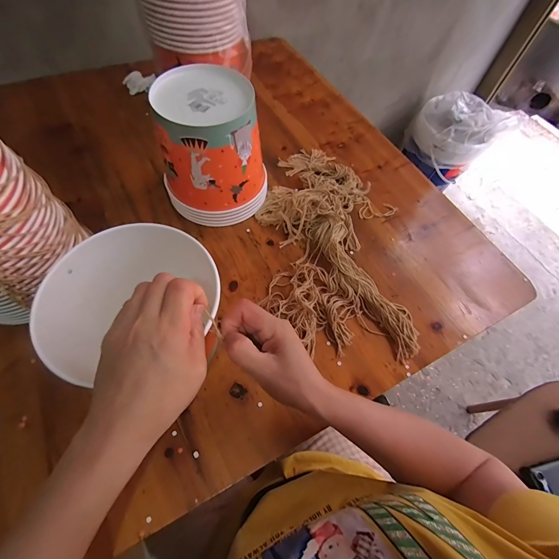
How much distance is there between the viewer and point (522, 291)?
451mm

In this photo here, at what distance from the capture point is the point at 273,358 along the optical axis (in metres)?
0.263

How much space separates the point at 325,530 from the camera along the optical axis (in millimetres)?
246

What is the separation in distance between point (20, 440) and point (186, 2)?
0.610 metres

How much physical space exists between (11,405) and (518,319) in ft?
4.990

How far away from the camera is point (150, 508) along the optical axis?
310 millimetres

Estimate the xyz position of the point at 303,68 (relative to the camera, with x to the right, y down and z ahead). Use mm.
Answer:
(59, -511, 709)

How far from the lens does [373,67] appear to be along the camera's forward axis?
1001 mm

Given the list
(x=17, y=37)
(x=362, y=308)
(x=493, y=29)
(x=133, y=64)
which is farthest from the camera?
(x=493, y=29)

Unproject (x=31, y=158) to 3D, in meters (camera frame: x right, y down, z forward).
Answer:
(-0.437, -0.213, 0.517)

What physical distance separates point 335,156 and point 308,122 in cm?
10.8

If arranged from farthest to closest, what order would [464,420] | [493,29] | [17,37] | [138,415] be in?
[493,29], [464,420], [17,37], [138,415]

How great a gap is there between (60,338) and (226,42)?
0.491 meters

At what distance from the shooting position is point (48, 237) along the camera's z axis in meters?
0.342

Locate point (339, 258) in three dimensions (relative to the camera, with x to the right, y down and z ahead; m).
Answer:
(0.090, -0.031, 0.437)

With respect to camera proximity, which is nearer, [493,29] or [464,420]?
[464,420]

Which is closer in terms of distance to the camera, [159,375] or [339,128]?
[159,375]

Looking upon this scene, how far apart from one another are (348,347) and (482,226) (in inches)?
53.71

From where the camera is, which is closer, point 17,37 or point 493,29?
point 17,37

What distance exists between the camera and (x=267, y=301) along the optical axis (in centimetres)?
42.2

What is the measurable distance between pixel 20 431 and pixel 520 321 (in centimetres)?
152.1

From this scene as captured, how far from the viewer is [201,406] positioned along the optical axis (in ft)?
1.176

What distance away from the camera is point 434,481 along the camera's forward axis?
296 millimetres
